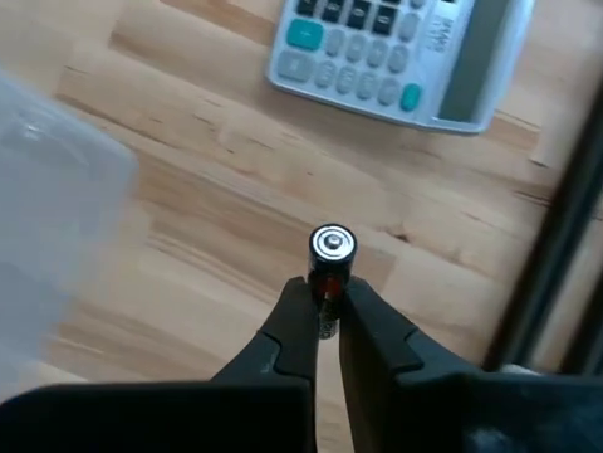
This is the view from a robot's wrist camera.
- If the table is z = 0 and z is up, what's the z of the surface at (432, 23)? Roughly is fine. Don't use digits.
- Three centimetres.
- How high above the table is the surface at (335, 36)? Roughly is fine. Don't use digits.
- Two centimetres.
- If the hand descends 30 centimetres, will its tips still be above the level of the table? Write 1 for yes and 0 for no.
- 0.
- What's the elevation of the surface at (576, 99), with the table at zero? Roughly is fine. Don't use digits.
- Zero centimetres.
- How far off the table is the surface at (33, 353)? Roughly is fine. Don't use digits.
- Zero centimetres.
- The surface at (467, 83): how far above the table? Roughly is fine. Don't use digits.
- Four centimetres.
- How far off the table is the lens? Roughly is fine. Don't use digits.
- Twenty-nine centimetres.
